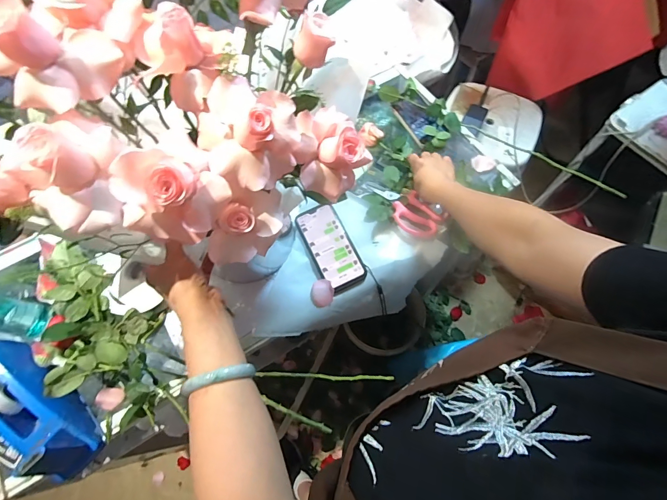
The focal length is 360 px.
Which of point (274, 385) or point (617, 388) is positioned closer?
point (617, 388)

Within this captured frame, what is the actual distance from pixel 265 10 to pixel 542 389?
36.9 centimetres

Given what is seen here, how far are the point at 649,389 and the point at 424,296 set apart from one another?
48.34 inches

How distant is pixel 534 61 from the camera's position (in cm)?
99.3

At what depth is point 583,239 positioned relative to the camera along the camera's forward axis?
1.179 ft

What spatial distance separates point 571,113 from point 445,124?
1.355 meters

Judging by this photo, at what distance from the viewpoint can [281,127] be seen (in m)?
0.324

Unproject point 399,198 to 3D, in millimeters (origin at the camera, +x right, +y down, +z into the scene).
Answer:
(122, -96, 668)

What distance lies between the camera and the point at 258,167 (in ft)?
1.055

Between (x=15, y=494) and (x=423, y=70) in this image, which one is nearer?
(x=15, y=494)

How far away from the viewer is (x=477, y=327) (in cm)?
138.5

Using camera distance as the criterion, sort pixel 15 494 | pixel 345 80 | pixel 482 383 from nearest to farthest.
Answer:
pixel 482 383
pixel 345 80
pixel 15 494

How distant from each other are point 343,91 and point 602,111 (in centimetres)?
179.5

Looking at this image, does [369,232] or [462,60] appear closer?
[369,232]

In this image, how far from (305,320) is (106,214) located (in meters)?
0.370

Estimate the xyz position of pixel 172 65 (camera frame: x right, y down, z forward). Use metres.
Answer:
(-0.133, -0.153, 0.297)

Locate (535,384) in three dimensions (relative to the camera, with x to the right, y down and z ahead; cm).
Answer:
(13.6, 9.0, 24.3)

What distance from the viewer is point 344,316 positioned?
633 millimetres

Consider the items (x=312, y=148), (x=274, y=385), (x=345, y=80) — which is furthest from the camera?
(x=274, y=385)

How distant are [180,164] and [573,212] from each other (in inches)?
40.43

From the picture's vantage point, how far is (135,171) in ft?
0.894

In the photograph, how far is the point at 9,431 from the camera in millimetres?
481

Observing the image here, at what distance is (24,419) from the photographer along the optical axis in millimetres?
497
